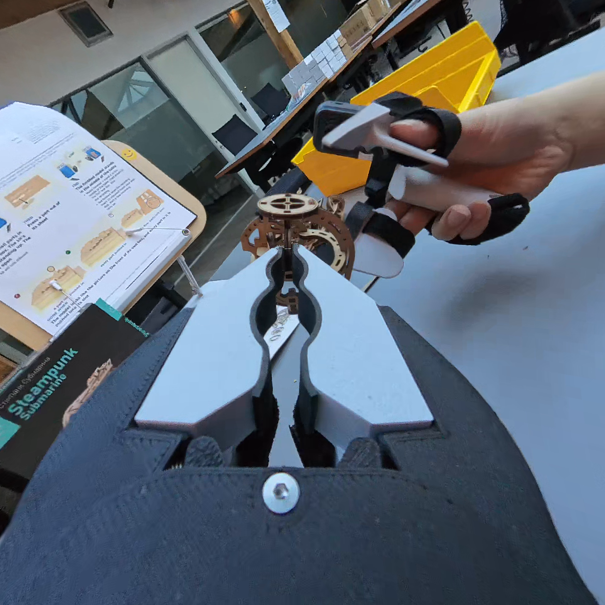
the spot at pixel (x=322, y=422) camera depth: 7 cm.
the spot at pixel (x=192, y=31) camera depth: 438 cm.
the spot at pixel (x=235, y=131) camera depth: 297 cm.
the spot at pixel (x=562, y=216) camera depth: 26 cm.
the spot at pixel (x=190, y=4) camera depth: 437 cm.
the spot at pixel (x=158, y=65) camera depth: 410 cm.
